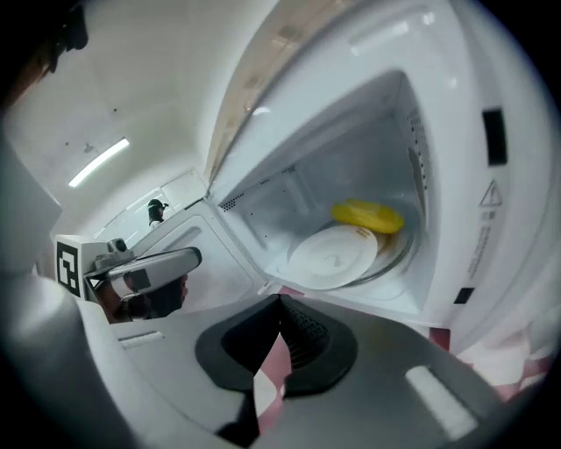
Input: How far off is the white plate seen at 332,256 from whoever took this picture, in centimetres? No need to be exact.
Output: 22
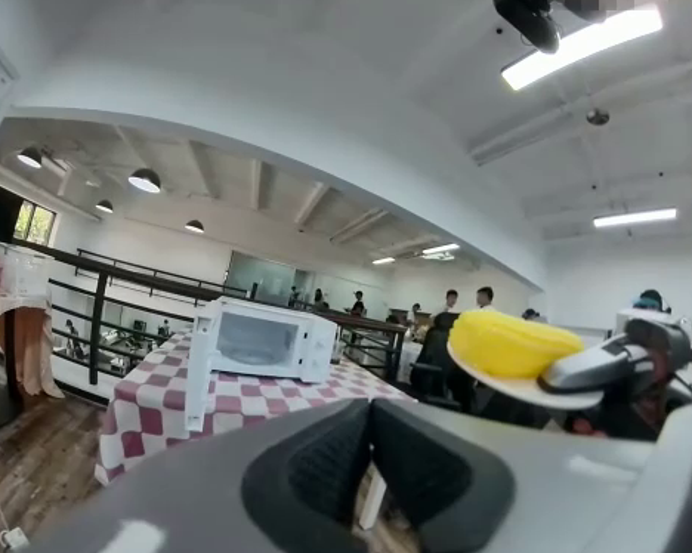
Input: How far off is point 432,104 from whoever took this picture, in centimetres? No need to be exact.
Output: 217
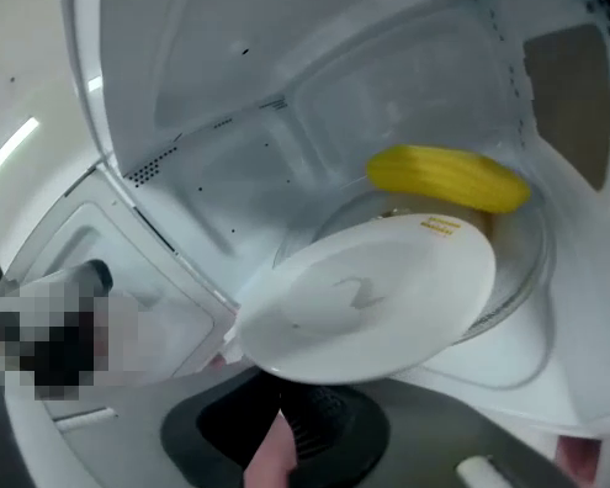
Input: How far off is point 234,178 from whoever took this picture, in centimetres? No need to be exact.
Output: 22
